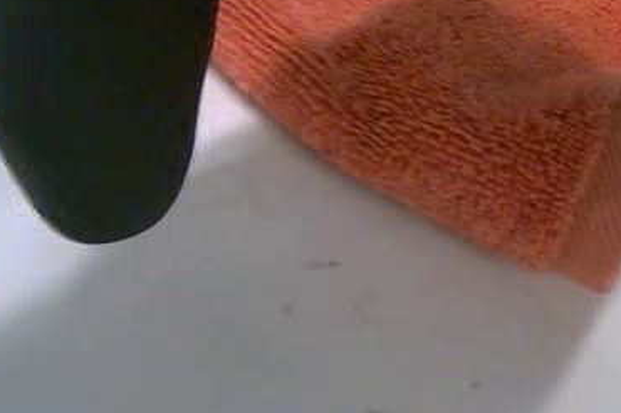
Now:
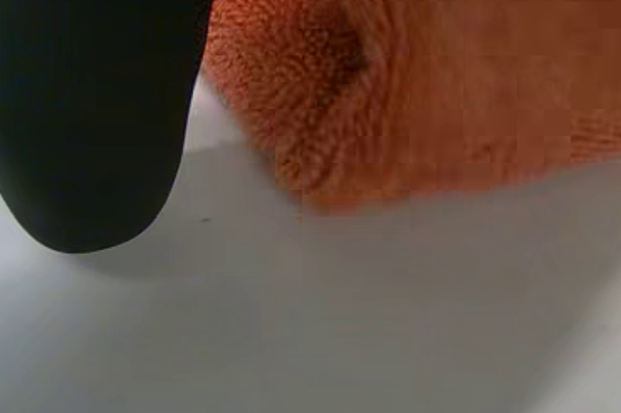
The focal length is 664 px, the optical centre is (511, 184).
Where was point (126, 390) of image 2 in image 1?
out of view
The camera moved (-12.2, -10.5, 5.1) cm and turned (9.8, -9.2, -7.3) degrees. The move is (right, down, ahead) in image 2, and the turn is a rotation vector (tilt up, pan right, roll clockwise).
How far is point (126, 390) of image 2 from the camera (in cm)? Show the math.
In image 1: out of view, so can't triangulate
Depth by eye ≈ 9.0 cm
